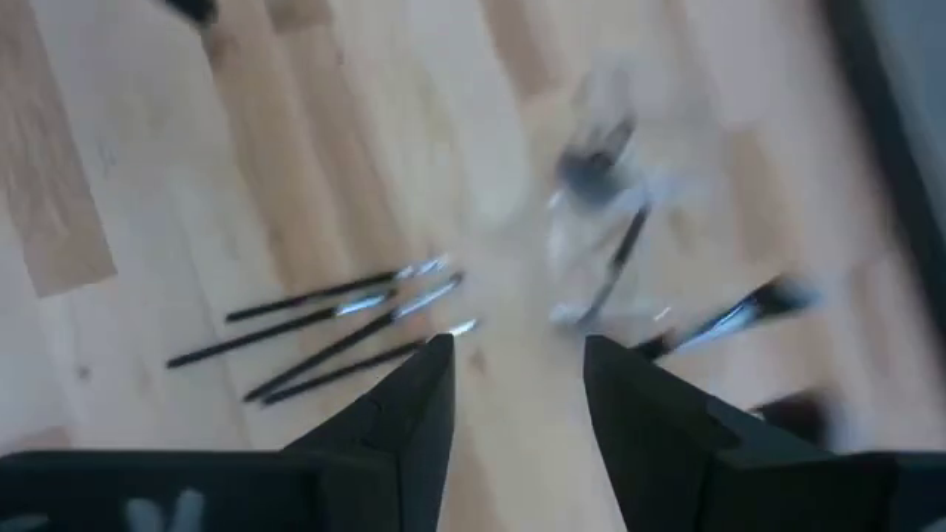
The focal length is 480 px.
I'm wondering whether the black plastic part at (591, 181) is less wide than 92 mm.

yes

